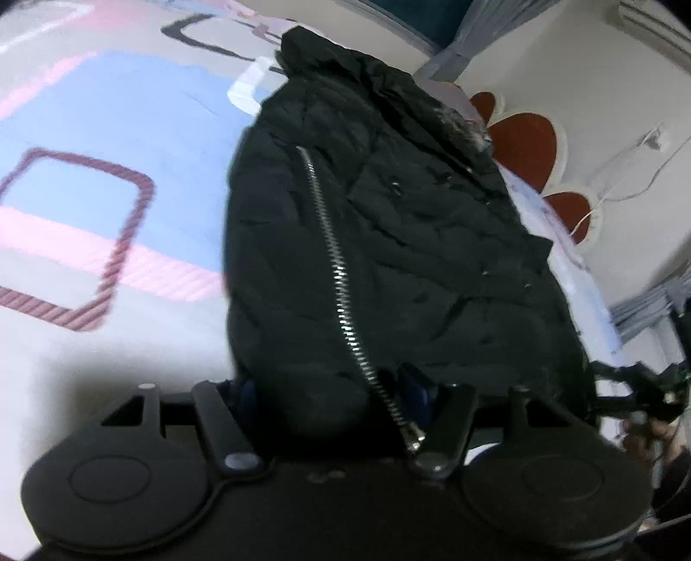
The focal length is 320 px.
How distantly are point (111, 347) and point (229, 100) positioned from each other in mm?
250

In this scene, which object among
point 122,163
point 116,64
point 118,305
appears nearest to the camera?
point 118,305

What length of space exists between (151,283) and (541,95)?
2234mm

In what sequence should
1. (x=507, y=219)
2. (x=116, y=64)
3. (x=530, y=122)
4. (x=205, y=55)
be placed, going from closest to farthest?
(x=116, y=64), (x=205, y=55), (x=507, y=219), (x=530, y=122)

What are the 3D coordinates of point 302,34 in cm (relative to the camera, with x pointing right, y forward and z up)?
(-5.1, 37.3, 39.1)

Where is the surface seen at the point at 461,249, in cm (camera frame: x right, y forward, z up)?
(11.2, 27.1, 3.7)

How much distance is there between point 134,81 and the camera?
0.614ft

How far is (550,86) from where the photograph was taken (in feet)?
4.428

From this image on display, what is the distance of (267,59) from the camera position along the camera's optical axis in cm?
37.4

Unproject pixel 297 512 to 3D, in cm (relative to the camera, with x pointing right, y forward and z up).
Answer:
(-0.7, 4.6, -3.9)

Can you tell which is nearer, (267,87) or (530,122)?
(267,87)

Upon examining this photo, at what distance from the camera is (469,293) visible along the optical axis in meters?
0.241

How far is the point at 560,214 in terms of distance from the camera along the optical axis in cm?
123.0

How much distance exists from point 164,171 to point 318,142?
0.106 meters

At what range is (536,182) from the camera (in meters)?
1.376

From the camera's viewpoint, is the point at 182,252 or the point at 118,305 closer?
the point at 118,305

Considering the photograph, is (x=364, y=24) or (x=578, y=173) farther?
(x=364, y=24)

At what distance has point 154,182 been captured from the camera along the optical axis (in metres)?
0.155

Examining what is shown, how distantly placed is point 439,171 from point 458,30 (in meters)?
2.064

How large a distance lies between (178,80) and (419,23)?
204.3 centimetres

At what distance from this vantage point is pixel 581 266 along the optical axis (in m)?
0.852

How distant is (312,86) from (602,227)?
151.5 cm

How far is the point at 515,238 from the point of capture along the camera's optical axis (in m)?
0.351
